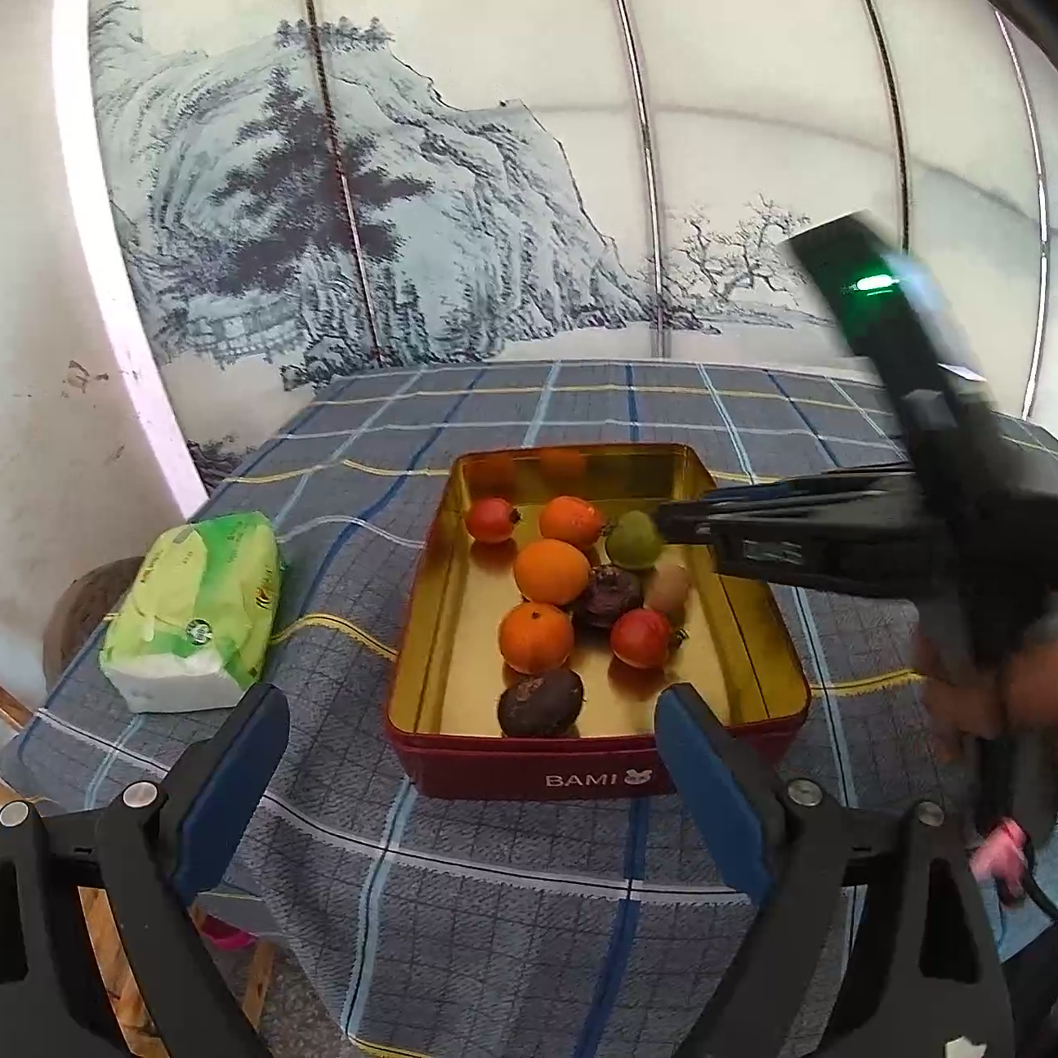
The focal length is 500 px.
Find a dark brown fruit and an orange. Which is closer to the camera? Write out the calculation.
Dark brown fruit: pixel (540, 705), depth: about 21.0 cm
Orange: pixel (549, 569), depth: about 26.3 cm
Comparison: 21.0 < 26.3
Closer to the camera: dark brown fruit
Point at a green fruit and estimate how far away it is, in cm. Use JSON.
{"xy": [636, 543], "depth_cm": 29.5}
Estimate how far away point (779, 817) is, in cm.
6.1
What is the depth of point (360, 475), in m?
0.469
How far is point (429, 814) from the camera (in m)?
0.201
